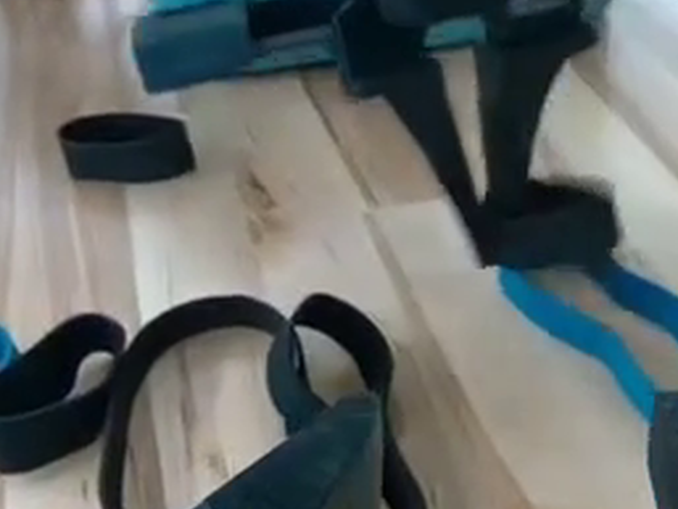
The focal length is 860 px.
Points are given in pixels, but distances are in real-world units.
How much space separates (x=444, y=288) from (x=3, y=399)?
14.7 cm

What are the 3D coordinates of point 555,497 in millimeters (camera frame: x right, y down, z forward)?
(62, 70, 238)

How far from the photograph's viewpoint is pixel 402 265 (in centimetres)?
32.1

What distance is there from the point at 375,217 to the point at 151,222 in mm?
89

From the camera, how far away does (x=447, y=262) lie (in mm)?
320

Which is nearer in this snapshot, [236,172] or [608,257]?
[608,257]

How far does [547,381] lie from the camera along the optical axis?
0.271 meters

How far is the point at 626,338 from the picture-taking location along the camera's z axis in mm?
282

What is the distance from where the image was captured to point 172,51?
0.237m

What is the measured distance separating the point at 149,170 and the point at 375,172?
9.5cm

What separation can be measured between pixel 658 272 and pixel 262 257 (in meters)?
0.149

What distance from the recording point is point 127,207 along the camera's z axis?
1.190 ft

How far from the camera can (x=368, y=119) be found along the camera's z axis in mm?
400

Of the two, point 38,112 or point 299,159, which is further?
point 38,112

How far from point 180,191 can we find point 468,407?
6.49 inches

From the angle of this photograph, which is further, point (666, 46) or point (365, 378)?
point (666, 46)

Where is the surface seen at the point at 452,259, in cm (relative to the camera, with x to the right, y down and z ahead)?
(4.3, 0.2, 32.0)

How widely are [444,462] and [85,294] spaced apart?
0.149 m

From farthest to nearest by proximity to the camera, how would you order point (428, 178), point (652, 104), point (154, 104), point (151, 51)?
point (154, 104) → point (652, 104) → point (428, 178) → point (151, 51)

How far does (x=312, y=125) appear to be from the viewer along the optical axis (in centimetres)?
39.9

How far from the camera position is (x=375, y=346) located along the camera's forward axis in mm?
273

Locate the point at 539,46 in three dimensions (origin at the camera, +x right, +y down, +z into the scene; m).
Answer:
(0.058, -0.060, 0.241)

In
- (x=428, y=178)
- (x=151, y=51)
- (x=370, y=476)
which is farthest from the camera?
(x=428, y=178)
